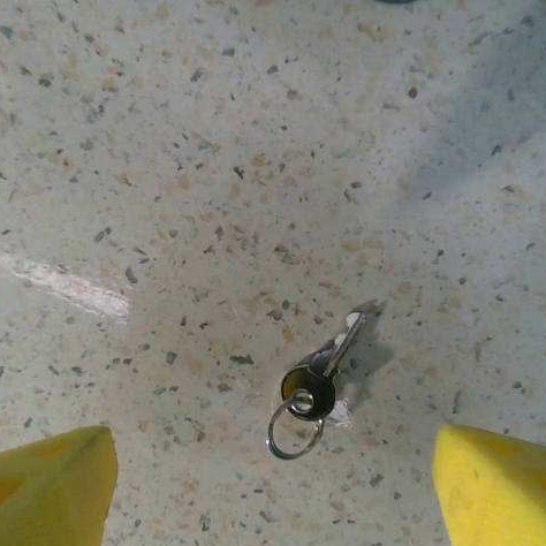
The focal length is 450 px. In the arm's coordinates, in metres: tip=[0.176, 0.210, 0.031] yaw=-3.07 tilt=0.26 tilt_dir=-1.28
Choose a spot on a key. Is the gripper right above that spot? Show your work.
Key: pixel (332, 366)
Where the gripper would land: (277, 404)
Offset right in the picture ≈ 0.013 m
Offset up in the picture ≈ 0.009 m
Picture right, in the arm's axes = (cos(yaw), sin(yaw)) = (cos(-3.07), sin(-3.07)) = (-0.997, -0.072)
Picture up, in the arm's axes = (-sin(yaw), cos(yaw)) = (0.072, -0.997)
Move = offset right * picture right + offset up * picture up = 0.013 * (-0.997, -0.072) + 0.009 * (0.072, -0.997) = (-0.012, -0.010) m
Target = tip + move = (0.176, 0.210) + (-0.012, -0.010) = (0.164, 0.200) m
Distance to move = sqrt((-0.012)^2 + (-0.010)^2) = 0.016 m
Lined up (within 0.02 m)? 0.016 < 0.02, so yes
